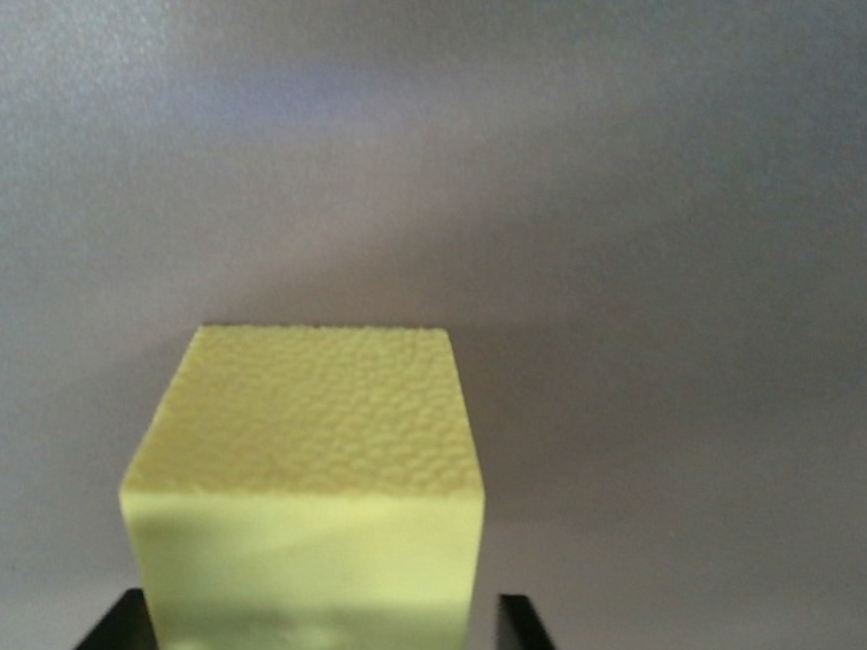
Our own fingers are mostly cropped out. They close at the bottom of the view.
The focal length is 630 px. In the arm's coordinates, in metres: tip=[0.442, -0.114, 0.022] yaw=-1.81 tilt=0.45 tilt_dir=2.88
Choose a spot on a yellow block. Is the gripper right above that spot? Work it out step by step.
Yellow block: pixel (303, 491)
Where the gripper would land: (333, 548)
Gap right in the picture ≈ 0.001 m
Gap up in the picture ≈ 0.071 m
Picture right, in the arm's axes = (cos(yaw), sin(yaw)) = (cos(-1.81), sin(-1.81)) = (-0.237, -0.972)
Picture up, in the arm's axes = (-sin(yaw), cos(yaw)) = (0.972, -0.237)
Move = gap right × picture right + gap up × picture up = 0.001 × (-0.237, -0.972) + 0.071 × (0.972, -0.237) = (0.069, -0.018) m
New position = tip + move = (0.442, -0.114) + (0.069, -0.018) = (0.511, -0.132) m
Distance to move = √(0.069² + (-0.018)²) = 0.071 m
Lined up (within 0.02 m)? 0.071 ≥ 0.02, so no
